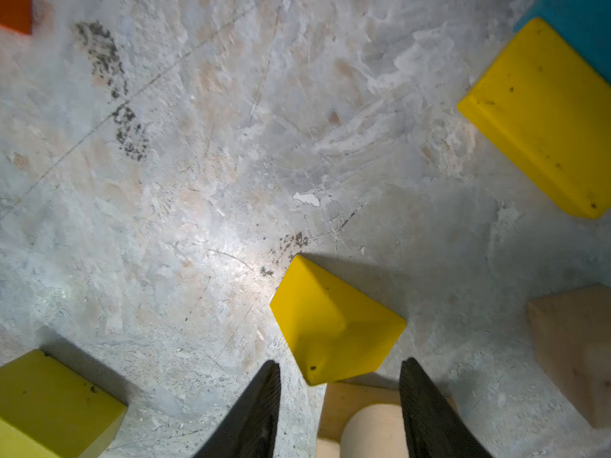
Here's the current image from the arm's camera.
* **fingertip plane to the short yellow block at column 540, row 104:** 3.1 centimetres
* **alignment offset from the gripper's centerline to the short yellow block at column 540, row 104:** 6.8 centimetres right; 8.4 centimetres up
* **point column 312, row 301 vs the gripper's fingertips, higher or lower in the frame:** higher
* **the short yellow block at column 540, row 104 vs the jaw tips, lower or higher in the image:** higher
